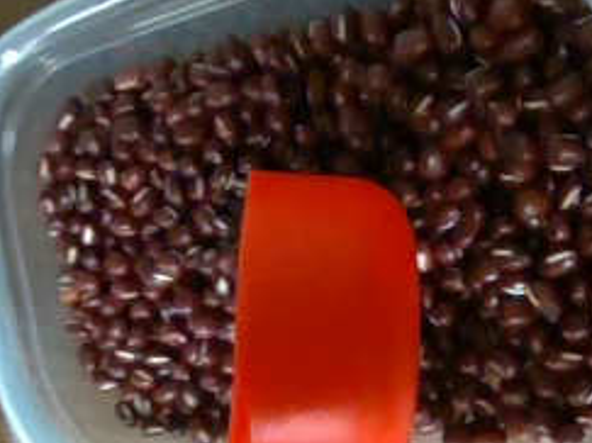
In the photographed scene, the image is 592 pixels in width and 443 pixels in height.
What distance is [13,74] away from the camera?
0.574ft

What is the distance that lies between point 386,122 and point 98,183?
73 mm

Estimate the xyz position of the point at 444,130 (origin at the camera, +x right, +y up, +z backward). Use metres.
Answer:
(0.028, 0.017, -0.152)

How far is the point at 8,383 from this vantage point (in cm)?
18.9

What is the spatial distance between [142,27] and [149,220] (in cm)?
4.5

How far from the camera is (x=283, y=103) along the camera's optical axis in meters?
0.17

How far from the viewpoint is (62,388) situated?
0.639 ft

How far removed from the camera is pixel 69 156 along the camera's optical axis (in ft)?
0.63

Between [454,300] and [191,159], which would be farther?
[191,159]

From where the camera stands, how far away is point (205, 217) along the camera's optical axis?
0.582ft

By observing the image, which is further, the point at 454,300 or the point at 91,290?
the point at 91,290

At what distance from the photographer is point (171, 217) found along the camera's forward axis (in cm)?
18.2

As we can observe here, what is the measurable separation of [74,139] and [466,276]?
100 mm

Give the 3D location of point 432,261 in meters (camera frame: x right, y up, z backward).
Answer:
(0.026, -0.008, -0.155)

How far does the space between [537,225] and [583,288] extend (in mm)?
14

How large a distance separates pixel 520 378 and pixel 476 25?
2.64 inches

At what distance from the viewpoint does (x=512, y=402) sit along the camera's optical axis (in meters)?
0.15

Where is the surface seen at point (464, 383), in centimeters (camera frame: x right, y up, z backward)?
(3.3, -3.3, -15.9)

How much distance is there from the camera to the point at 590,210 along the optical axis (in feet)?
0.47

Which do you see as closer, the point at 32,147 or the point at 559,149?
the point at 559,149
